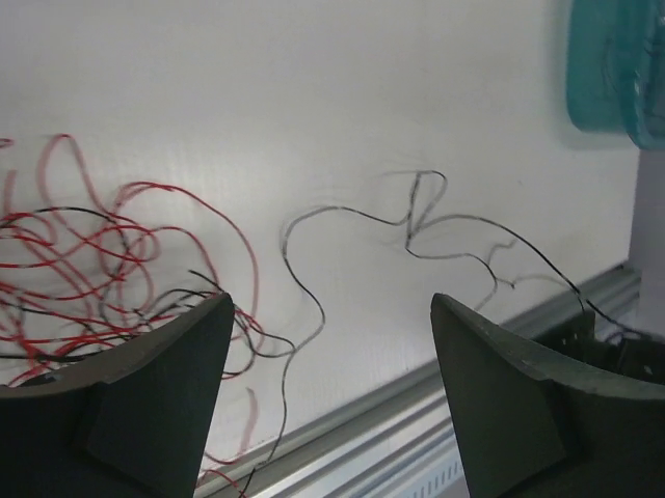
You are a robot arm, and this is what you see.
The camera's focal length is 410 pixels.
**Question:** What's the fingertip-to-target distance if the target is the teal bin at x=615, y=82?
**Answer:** approx. 43.6 cm

